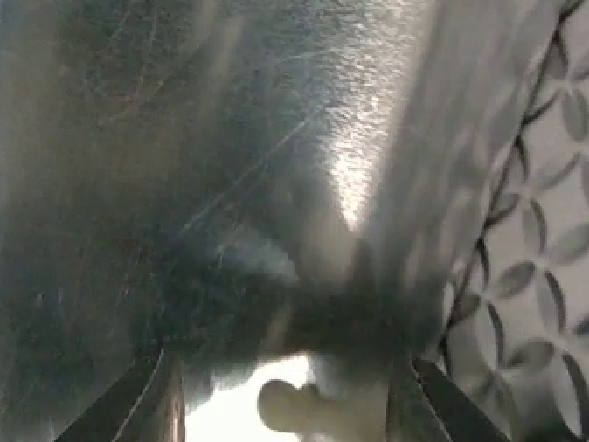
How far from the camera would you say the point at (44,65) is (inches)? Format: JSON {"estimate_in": 3.4}
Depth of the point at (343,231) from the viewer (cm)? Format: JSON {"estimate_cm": 10.4}
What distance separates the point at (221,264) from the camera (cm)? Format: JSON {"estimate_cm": 10.0}
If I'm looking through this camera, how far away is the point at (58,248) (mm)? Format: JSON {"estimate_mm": 93}
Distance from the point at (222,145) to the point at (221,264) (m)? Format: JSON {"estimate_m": 0.017}
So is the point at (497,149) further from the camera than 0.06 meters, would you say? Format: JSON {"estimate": true}
